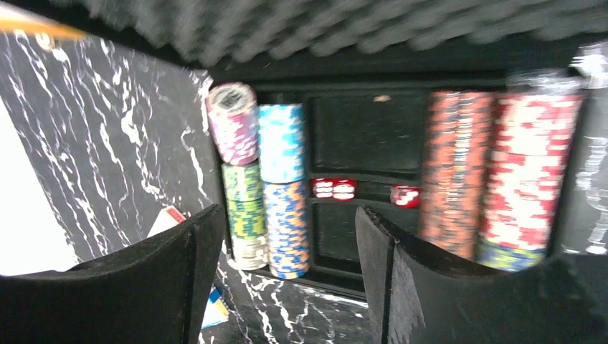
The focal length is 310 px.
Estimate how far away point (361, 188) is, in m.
0.288
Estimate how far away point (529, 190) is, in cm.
20.3
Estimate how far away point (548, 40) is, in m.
0.179
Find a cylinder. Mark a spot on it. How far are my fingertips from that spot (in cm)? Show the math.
Where the fingertips would meet: pixel (288, 212), depth ≈ 14.9 cm
Cylinder: pixel (282, 120), depth ≈ 26.1 cm
Ahead = object depth − fingertip depth = 26.1 − 14.9 = 11.2 cm
Right of the fingertips ≈ -1.1 cm
Down from the fingertips ≈ -6.4 cm
Total distance = √(ahead² + right² + down²) = √(11.2² + (-1.1)² + (-6.4)²) = 12.9 cm
